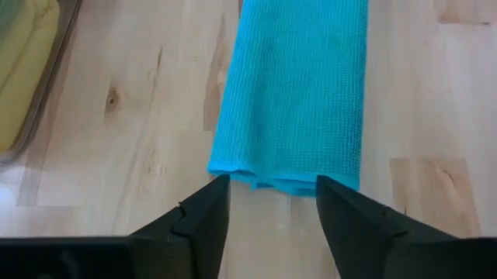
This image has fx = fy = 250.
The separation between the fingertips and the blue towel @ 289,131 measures 1.3 inches.
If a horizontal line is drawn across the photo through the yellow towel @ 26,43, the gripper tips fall below it.
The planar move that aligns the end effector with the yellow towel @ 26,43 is 5.6 inches left and 2.4 inches up.
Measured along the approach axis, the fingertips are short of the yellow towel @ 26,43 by 2.4 inches.
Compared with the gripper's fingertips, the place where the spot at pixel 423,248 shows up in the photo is lower.
